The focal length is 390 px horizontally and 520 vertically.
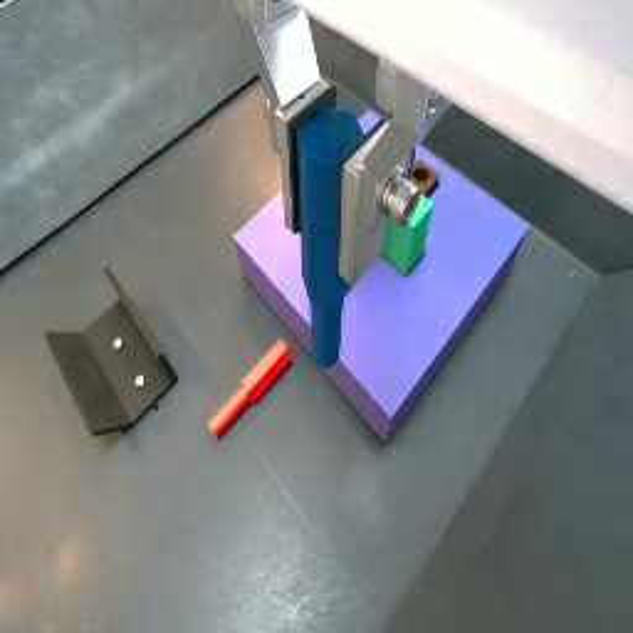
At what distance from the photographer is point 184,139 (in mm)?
596

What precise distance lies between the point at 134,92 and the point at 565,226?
59.5 centimetres

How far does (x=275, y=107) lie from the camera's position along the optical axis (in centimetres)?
12.7

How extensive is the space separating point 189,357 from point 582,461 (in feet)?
1.244

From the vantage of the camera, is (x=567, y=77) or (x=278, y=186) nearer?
(x=567, y=77)

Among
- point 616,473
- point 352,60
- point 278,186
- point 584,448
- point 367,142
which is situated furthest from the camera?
point 352,60

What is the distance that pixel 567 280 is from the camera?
44.4 cm

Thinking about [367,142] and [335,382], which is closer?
[367,142]

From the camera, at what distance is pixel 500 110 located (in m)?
0.067

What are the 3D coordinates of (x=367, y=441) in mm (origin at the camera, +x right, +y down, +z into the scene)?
(58, 94, 384)

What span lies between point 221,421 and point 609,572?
0.315m

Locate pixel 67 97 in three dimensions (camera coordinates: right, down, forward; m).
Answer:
(-0.333, -0.226, 0.526)

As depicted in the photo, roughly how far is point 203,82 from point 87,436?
0.429 m

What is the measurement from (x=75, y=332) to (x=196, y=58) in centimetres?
36.7

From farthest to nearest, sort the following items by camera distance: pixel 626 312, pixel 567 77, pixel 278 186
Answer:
1. pixel 278 186
2. pixel 626 312
3. pixel 567 77

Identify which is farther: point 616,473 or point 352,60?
point 352,60

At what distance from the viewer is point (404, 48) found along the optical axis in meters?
0.075

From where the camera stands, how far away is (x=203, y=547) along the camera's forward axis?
35.3cm

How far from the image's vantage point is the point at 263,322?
449 mm

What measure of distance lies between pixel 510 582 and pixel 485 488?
7.4cm

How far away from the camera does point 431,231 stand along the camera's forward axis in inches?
16.42

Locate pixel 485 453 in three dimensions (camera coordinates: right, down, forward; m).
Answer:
(0.171, 0.100, 0.372)

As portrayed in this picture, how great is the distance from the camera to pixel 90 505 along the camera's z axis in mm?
375
